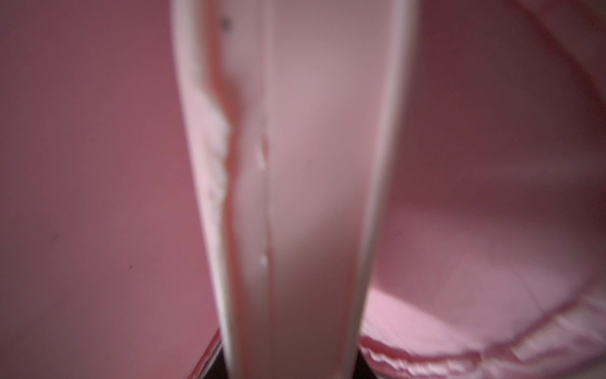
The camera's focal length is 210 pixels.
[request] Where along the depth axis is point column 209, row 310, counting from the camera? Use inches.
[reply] 5.9
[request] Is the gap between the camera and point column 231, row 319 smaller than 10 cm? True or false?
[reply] true
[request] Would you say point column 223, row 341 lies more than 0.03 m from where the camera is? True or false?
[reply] true
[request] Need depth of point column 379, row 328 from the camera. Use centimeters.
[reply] 12.1
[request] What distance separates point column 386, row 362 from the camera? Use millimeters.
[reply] 63
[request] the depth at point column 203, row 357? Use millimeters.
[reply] 77
